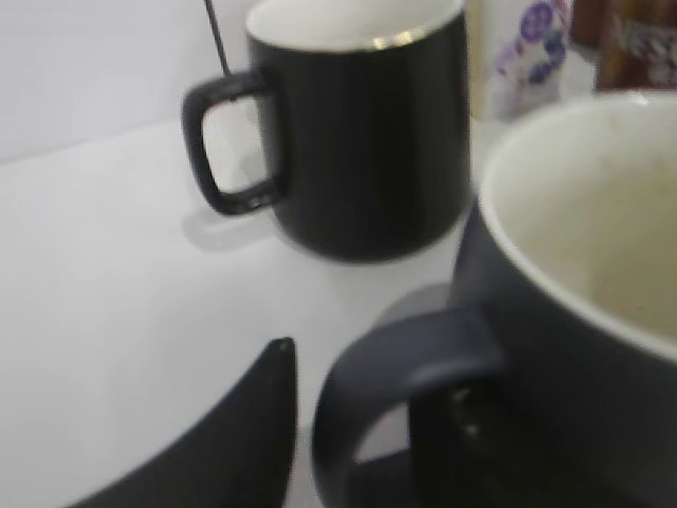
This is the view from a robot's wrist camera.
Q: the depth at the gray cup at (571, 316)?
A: 8.0 centimeters
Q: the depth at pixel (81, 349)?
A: 19.0 centimeters
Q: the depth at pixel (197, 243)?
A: 23.0 centimeters
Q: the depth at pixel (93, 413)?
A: 16.8 centimeters
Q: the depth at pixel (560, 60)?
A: 28.3 centimeters
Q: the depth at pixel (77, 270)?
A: 22.5 centimeters
